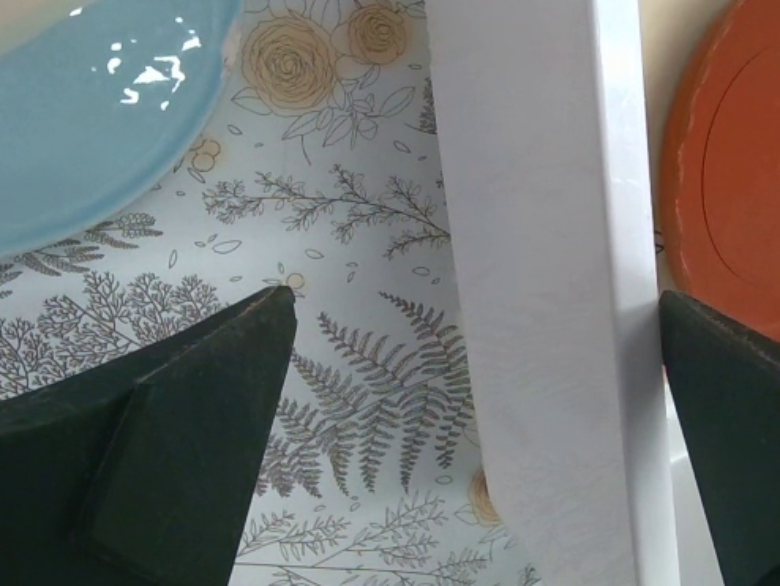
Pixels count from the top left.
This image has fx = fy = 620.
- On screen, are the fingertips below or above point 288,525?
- Above.
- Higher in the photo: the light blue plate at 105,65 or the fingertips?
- The light blue plate at 105,65.
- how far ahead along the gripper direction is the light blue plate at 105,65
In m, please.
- 0.111 metres.
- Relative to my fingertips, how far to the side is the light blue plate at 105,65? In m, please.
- 0.140 metres to the left.
